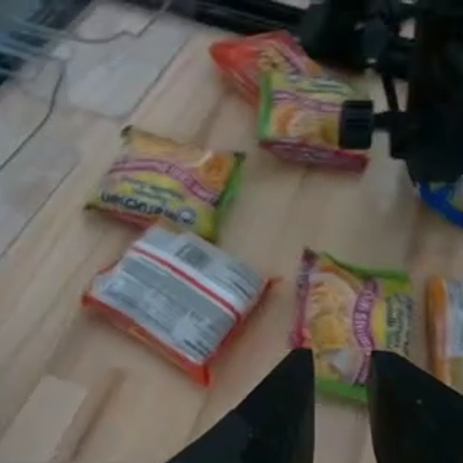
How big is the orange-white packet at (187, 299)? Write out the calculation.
True size ≈ 11.9 cm
Opposite edges: (122, 258), (237, 331)
Size in the image = √((237 − 122)² + (331 − 258)²) = 136 px
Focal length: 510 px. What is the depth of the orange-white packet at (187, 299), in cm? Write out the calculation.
Distance from the camera = focal length × true size ÷ size in the image = 510 × 11.9 ÷ 136 = 44.6 cm
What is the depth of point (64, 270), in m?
0.480
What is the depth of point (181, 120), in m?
0.610
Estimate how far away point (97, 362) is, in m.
0.435
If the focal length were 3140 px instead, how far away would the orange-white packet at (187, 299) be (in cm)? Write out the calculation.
Distance from the camera = focal length × true size ÷ size in the image = 3140 × 11.9 ÷ 136 = 274.8 cm
